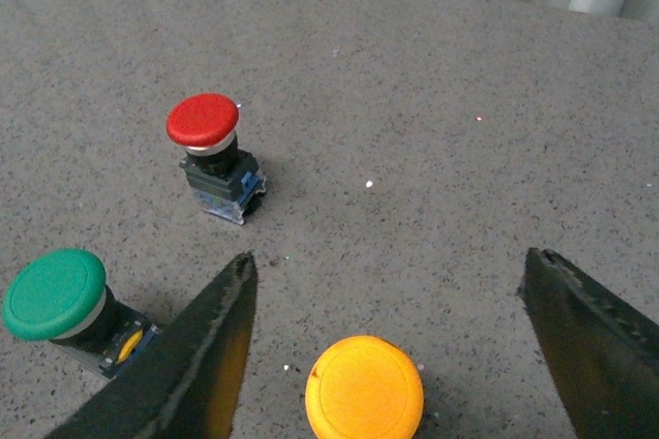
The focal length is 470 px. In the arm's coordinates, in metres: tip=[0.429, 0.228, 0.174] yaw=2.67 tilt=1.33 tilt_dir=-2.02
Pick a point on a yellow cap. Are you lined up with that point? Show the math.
Yellow cap: at (366, 389)
Spot straight below the gripper: (379, 389)
Error right in the picture: about -0.004 m
Error up in the picture: about 0.000 m
Picture right, in the arm's axes = (cos(yaw), sin(yaw)) = (cos(2.67), sin(2.67)) = (-0.891, 0.454)
Picture up, in the arm's axes = (-sin(yaw), cos(yaw)) = (-0.454, -0.891)
Move = error right * picture right + error up * picture up = -0.004 * (-0.891, 0.454) + 0.000 * (-0.454, -0.891) = (0.004, -0.002) m
Target = tip + move = (0.429, 0.228) + (0.004, -0.002) = (0.433, 0.226) m
Distance to move = sqrt(0.004^2 + (-0.002)^2) = 0.004 m
Lined up (within 0.02 m)? 0.004 < 0.02, so yes
